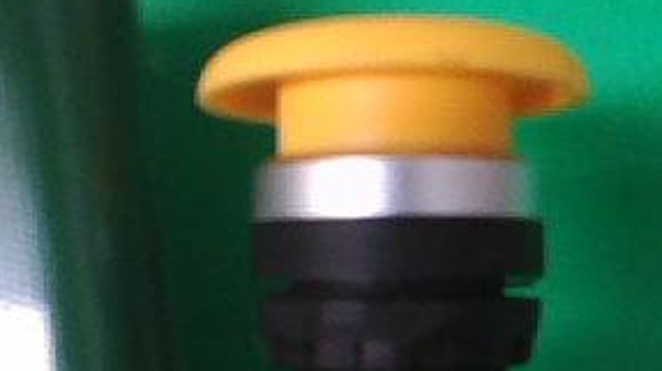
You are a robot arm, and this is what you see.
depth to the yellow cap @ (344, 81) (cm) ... 10.1
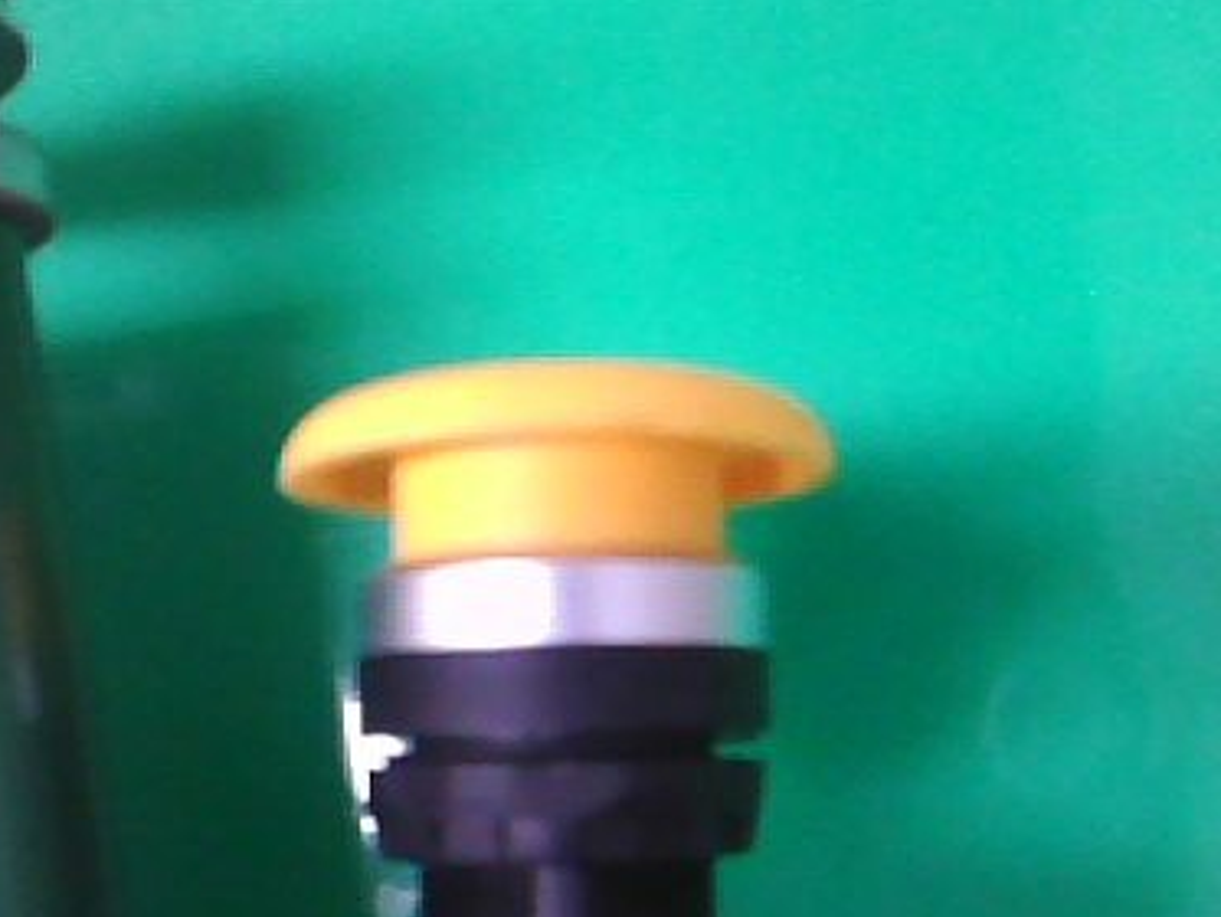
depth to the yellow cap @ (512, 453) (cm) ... 10.6
